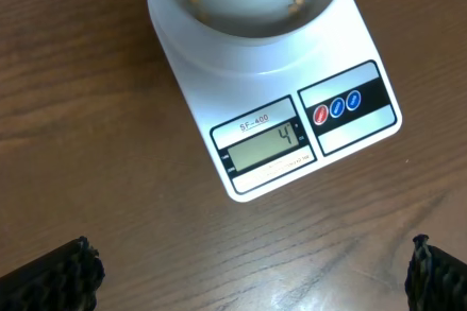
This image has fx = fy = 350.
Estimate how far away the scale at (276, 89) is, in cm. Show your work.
Real span: about 15.2 cm
Edges: (180, 87), (358, 9)
Apparent span = sqrt((358 - 180)^2 + (87 - 9)^2) = 194 px
Distance = focal length * real span / apparent span = 350 * 15.2 / 194 = 27.4 cm
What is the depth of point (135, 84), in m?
0.276
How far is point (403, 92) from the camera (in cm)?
29.4
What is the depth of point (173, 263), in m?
0.269
